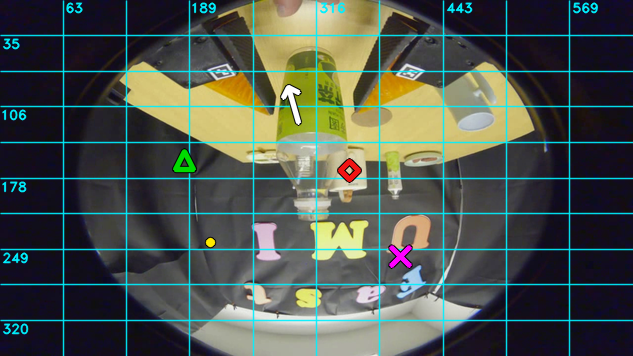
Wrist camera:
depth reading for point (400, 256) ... 78.9 centimetres
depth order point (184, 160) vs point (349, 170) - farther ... point (184, 160)
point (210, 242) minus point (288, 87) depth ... 59.7 centimetres
